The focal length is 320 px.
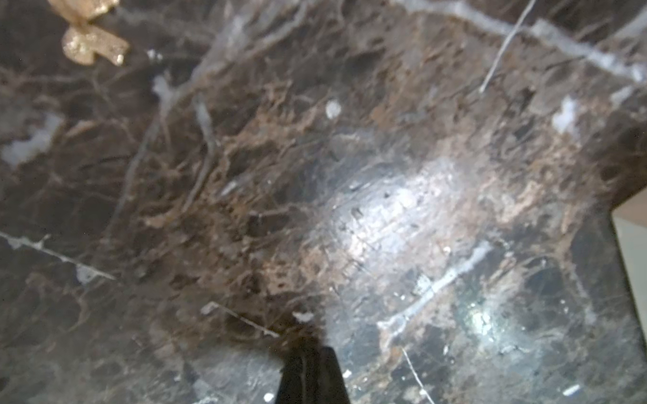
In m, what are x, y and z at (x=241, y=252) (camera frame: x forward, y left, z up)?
(0.087, 0.023, -0.013)

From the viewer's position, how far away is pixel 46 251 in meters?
0.076

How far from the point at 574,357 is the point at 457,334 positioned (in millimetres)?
54

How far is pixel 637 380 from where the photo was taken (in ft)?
0.466

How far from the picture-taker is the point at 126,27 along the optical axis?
0.065 metres

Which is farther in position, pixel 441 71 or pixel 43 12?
pixel 441 71

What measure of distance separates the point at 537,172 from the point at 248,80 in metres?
0.087

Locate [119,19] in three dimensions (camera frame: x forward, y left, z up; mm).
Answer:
(64, 44, 37)

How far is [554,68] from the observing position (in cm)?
8.9

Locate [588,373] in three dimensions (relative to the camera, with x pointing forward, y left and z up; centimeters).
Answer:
(13.4, -10.4, -6.3)

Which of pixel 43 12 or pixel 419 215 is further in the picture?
pixel 419 215

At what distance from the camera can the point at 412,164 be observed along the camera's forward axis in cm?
8.9

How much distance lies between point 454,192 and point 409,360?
5.6cm

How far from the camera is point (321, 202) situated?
0.286ft

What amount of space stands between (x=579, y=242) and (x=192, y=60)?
12.9cm

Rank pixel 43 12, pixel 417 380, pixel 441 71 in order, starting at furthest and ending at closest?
pixel 417 380 > pixel 441 71 > pixel 43 12

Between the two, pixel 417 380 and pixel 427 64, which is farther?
pixel 417 380

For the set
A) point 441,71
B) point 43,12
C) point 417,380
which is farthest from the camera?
point 417,380

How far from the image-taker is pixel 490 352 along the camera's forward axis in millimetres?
119

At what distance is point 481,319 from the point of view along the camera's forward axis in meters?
0.113

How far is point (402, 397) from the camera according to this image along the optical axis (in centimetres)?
11.7

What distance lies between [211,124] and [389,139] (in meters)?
0.046

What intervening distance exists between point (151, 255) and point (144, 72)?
0.043 m
